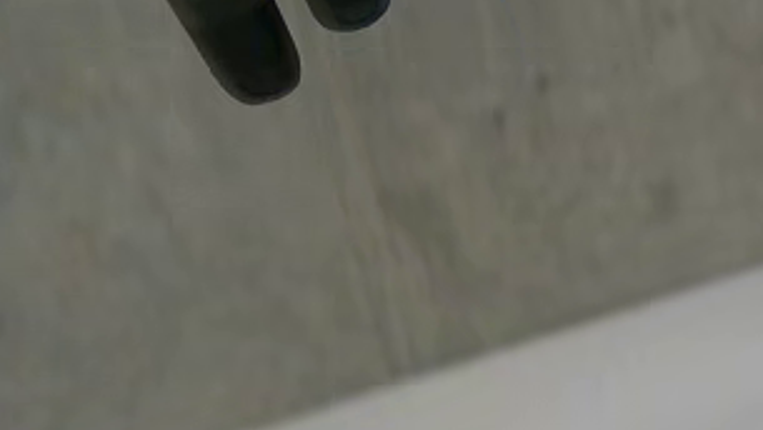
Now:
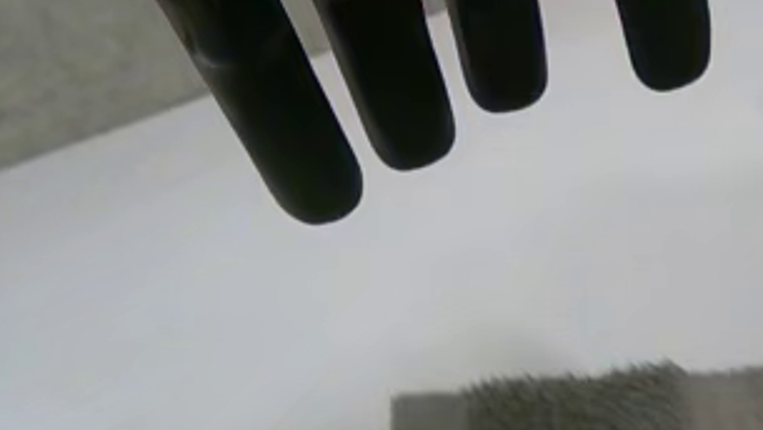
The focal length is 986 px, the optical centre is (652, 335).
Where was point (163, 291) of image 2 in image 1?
out of view
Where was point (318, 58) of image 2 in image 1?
[271, 429]
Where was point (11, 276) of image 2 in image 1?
out of view
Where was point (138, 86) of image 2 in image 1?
out of view
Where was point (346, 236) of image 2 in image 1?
out of view
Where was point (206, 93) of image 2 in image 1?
out of view
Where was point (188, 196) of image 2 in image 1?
out of view
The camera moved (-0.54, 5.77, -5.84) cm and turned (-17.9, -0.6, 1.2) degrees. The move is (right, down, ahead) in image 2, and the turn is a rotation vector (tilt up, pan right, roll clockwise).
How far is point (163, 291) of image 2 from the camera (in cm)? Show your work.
In image 1: out of view, so can't triangulate
Depth by eye ≈ 42.6 cm
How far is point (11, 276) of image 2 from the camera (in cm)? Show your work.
In image 1: out of view, so can't triangulate
Depth by eye ≈ 46.9 cm
